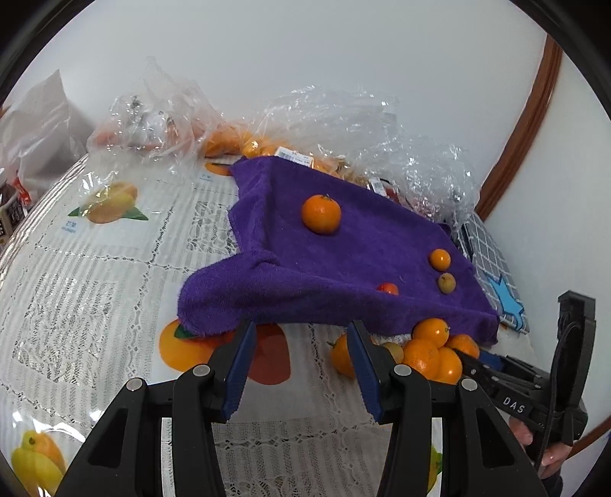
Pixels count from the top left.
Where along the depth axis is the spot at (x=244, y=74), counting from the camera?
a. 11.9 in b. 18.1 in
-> a
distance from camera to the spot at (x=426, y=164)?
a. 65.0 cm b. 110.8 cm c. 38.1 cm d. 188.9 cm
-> c
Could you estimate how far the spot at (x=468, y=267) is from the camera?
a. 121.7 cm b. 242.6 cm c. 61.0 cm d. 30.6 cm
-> d
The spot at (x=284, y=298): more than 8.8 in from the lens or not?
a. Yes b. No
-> b
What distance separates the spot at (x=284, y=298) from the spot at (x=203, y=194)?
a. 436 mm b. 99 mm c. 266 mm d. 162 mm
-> d
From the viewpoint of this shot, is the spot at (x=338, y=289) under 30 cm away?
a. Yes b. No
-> a
